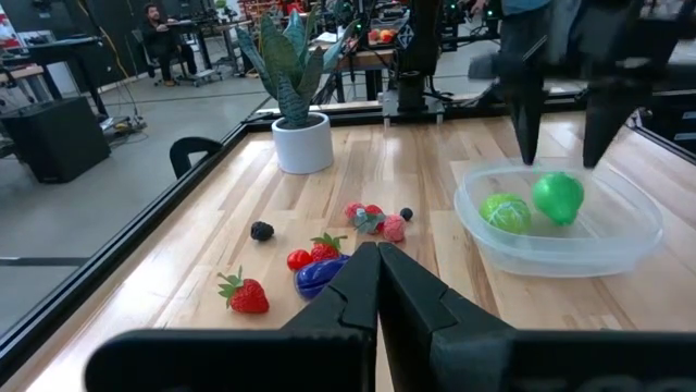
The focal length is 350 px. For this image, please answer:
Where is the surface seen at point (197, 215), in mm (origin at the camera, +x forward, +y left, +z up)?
(474, 207, -21)

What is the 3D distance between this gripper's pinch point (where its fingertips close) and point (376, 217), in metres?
0.30

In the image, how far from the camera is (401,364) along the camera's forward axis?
0.251 feet

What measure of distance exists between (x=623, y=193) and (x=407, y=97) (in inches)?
17.26

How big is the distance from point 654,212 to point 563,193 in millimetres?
91

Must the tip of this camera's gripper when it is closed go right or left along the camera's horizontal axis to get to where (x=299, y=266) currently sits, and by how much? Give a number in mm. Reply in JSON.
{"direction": "left", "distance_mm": 61}

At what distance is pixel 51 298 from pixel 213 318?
0.555 feet

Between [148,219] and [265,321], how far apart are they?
25.4cm

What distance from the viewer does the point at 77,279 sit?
0.36 m

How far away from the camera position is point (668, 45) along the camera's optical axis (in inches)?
10.71

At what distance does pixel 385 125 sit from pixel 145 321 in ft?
1.82

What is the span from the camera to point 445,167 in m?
0.53

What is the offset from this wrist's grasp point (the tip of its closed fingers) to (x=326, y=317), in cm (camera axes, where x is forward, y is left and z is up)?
(-4.9, 1.4, -0.1)

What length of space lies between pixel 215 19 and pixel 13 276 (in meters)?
3.80

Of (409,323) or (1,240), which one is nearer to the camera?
(409,323)

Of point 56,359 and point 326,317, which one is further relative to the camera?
point 56,359

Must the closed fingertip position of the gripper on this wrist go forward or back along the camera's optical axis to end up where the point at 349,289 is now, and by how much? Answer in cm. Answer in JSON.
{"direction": "back", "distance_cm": 3.7}

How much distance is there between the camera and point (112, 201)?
256.7 centimetres

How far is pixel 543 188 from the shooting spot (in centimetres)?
37.2

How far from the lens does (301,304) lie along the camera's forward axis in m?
0.32

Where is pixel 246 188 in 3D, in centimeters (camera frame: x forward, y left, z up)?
(52.8, 15.7, 1.6)

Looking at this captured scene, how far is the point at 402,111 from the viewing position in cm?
74.3

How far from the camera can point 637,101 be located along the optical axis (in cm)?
28.8

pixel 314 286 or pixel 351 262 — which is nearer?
pixel 351 262

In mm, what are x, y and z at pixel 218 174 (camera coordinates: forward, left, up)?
(589, 222, 42)

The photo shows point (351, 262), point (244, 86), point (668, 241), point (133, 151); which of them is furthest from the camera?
point (244, 86)

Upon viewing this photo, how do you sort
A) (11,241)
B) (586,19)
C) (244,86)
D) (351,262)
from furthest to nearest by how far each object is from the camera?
1. (244,86)
2. (11,241)
3. (586,19)
4. (351,262)
